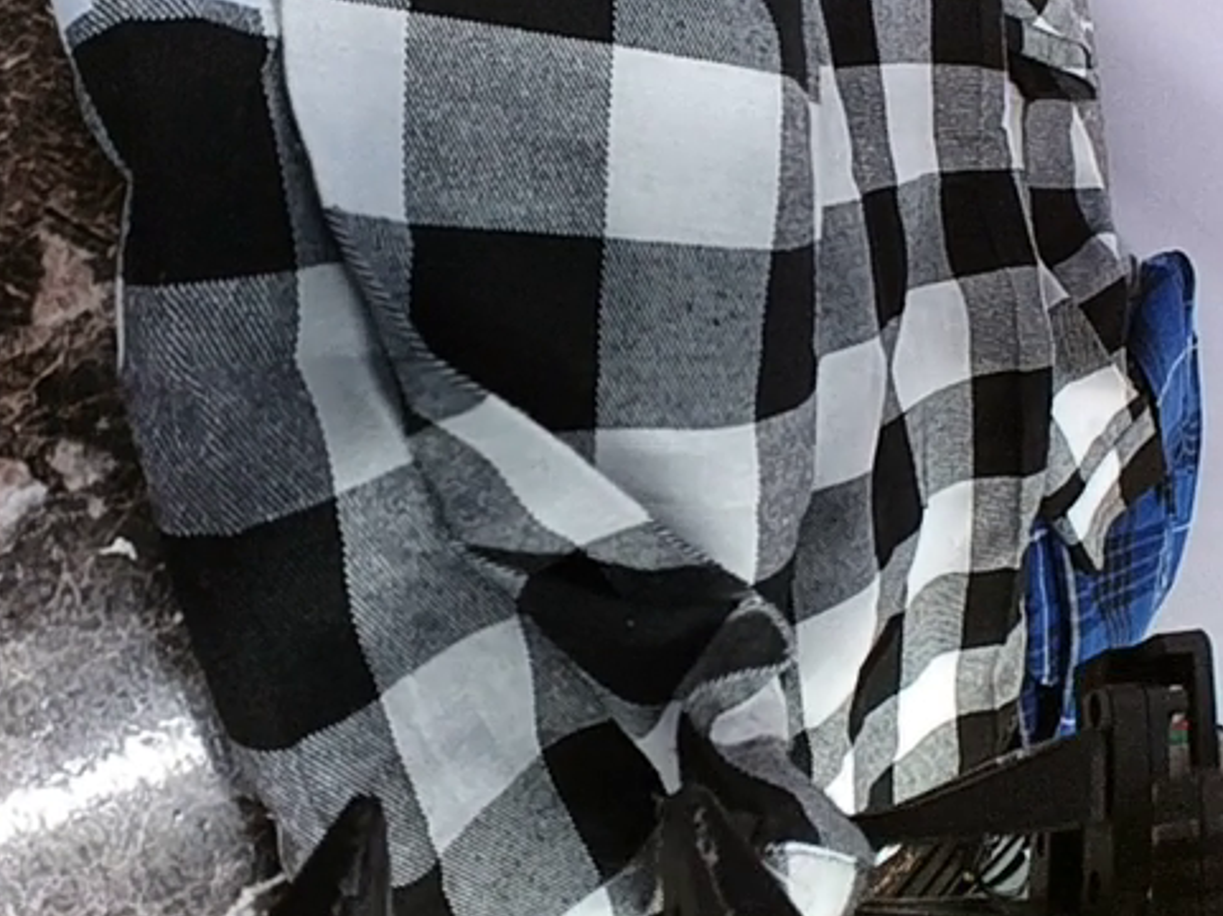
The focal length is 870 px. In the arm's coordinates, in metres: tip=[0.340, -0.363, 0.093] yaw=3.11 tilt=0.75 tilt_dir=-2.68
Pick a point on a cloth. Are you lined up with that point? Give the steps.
Cloth: at (527, 912)
Spot straight below the gripper: (328, 688)
Gap right in the image ≈ 0.039 m
Gap up in the image ≈ -0.067 m
Image right, in the arm's axes = (cos(yaw), sin(yaw)) = (cos(3.11), sin(3.11)) = (-1.000, 0.032)
Image up, in the arm's axes = (-sin(yaw), cos(yaw)) = (-0.032, -1.000)
Move = gap right × image right + gap up × image up = 0.039 × (-1.000, 0.032) + (-0.067) × (-0.032, -1.000) = (-0.037, 0.068) m
New position = tip + move = (0.340, -0.363) + (-0.037, 0.068) = (0.303, -0.295) m
Length of the move = √((-0.037)² + 0.068²) = 0.077 m
Lined up (within 0.02 m)? 0.077 ≥ 0.02, so no
